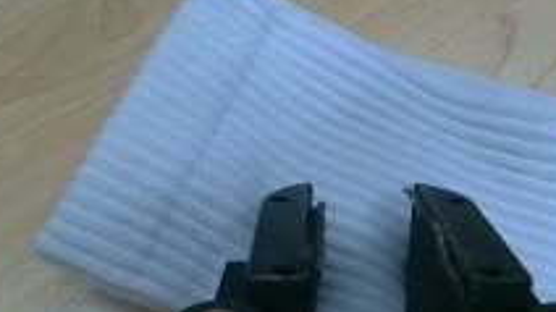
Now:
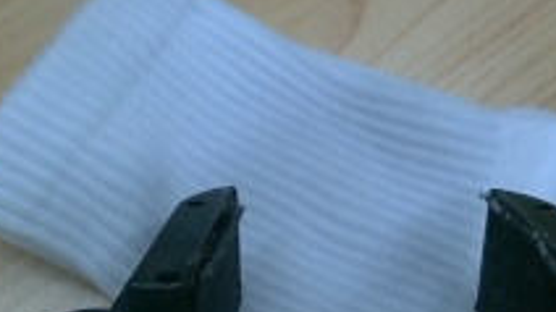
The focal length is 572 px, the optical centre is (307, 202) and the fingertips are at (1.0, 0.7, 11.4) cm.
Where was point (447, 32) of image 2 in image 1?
out of view
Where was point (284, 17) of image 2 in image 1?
[429, 41]
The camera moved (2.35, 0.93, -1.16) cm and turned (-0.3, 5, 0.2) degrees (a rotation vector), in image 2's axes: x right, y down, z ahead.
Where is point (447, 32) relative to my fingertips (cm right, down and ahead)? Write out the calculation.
Match in image 1: out of view, so can't triangulate
Estimated depth ≈ 15.4 cm
Right of the camera = (x - centre x) · depth / focal length = (447 - 307) · 15.4 / 572 = 3.8 cm
Down from the camera = (y - centre y) · depth / focal length = (32 - 202) · 15.4 / 572 = -4.6 cm
Offset = (right, down, depth) - fingertips = (3.8, -4.6, 15.4) - (1.0, 0.7, 11.4) = (2.8, -5.3, 4.0) cm
Would the fingertips close on that exact spot? no
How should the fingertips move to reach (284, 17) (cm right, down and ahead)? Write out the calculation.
Match in image 1: (429, 41)
Lens distortion: small
With the camera's turn undone = (429, 41) rotated by (0.3, -5, -0.2) degrees = (377, 40)
Parallax in x = 377 - 284 = 93 px
Pixels from centre = 377 - 307 = 70 px
Depth = (focal length · move right - pixels from centre · move ahead) / parallax = (572 · 2.35 - 70 · (-1.16)) / 93 = (1344.2 - (-81.2)) / 93 = 1425.4 / 93 = 15.3 cm
Right of the camera = (x - centre x) · depth / focal length = (284 - 307) · 15.3 / 572 = -0.6 cm
Down from the camera = (y - centre y) · depth / focal length = (17 - 202) · 15.3 / 572 = -4.9 cm
Offset = (right, down, depth) - fingertips = (-0.6, -4.9, 15.3) - (1.0, 0.7, 11.4) = (-1.6, -5.6, 3.9) cm
Would the fingertips close on that exact spot? no
